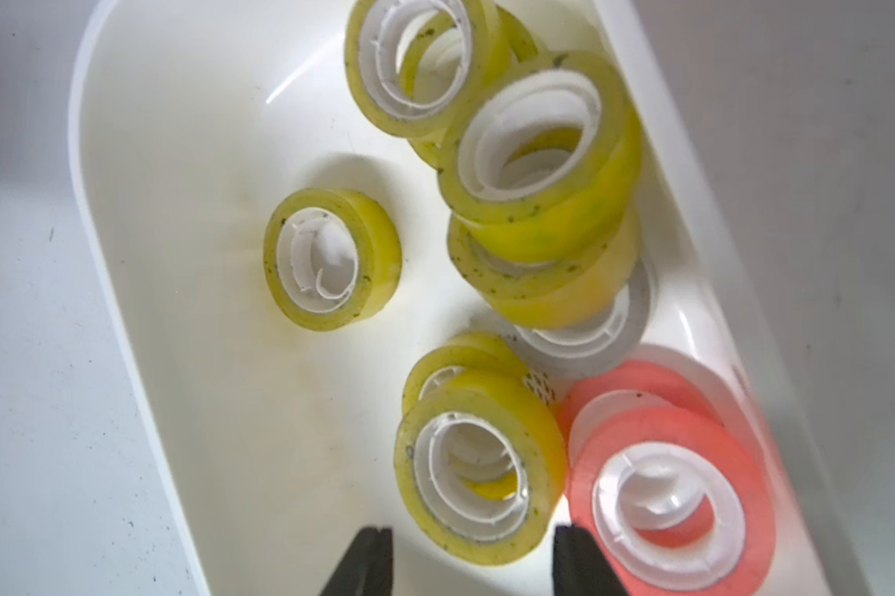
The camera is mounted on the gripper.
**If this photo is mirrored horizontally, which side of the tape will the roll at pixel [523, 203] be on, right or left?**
left

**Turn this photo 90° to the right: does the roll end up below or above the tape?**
below

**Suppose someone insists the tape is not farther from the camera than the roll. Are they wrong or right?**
wrong

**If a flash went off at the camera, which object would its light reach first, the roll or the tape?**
the roll

